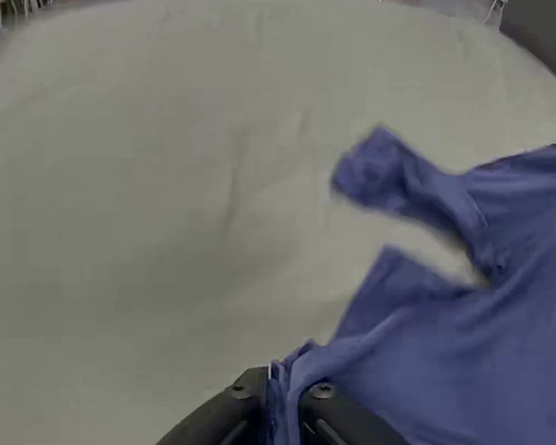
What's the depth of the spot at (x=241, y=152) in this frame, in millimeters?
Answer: 359 mm
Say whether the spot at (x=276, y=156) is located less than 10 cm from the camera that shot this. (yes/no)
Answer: no
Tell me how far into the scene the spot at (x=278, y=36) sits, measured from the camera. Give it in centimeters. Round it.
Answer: 57 cm
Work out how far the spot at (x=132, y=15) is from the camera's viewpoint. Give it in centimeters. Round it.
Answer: 67 cm
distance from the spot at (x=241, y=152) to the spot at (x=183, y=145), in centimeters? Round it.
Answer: 7 cm
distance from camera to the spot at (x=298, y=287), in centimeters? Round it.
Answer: 27 cm
